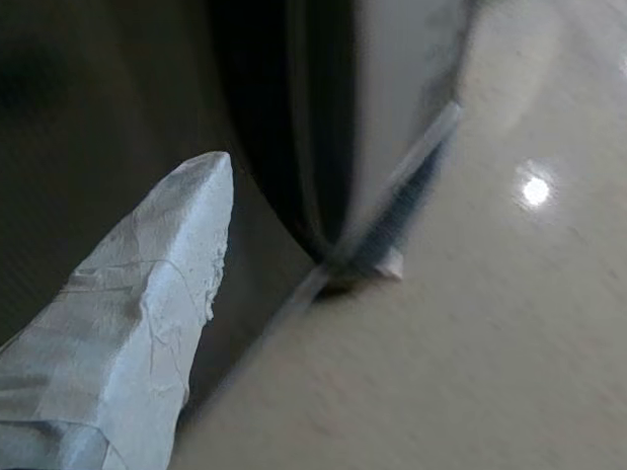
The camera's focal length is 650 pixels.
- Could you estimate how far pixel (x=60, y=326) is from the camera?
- 86 millimetres
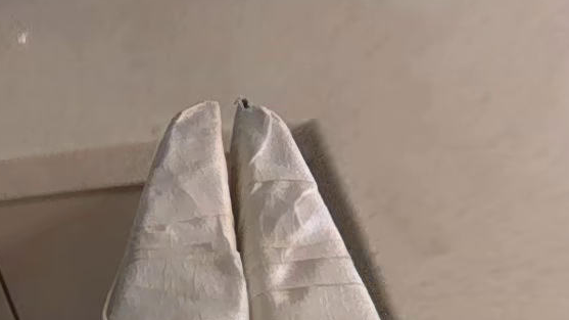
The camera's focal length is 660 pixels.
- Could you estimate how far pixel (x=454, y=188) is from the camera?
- 387 millimetres
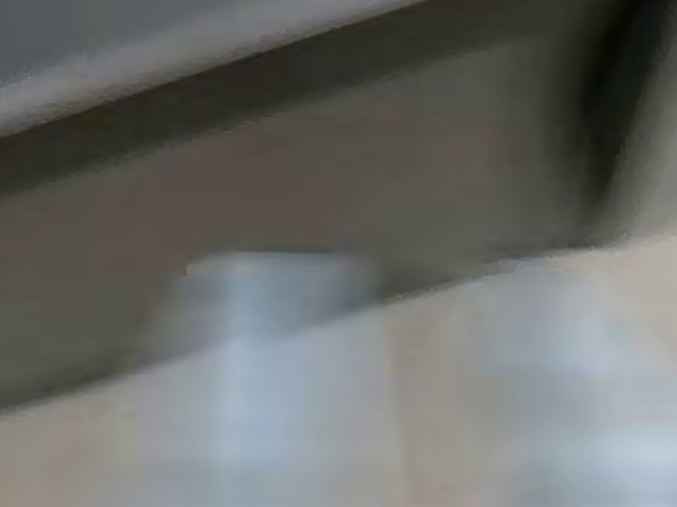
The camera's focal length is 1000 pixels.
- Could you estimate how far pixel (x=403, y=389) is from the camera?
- 460 millimetres
